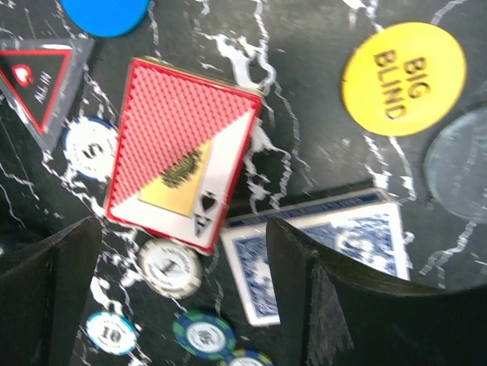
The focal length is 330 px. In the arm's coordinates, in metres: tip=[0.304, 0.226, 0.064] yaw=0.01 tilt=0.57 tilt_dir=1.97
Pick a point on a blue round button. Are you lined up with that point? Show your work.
Blue round button: pixel (106, 18)
Where the gripper would land: (196, 201)
Error right in the picture ≈ -0.049 m
Error up in the picture ≈ 0.090 m
Picture right, in the arm's axes = (cos(yaw), sin(yaw)) = (cos(0.01), sin(0.01)) = (1.000, 0.010)
Picture up, in the arm's axes = (-sin(yaw), cos(yaw)) = (-0.010, 1.000)
Move = error right · picture right + error up · picture up = -0.049 · (1.000, 0.010) + 0.090 · (-0.010, 1.000) = (-0.050, 0.090) m
Target = tip + move = (0.304, 0.226) + (-0.050, 0.090) = (0.254, 0.316) m
Distance to move = √((-0.050)² + 0.090²) = 0.103 m
Lined up (within 0.02 m)? 0.103 ≥ 0.02, so no
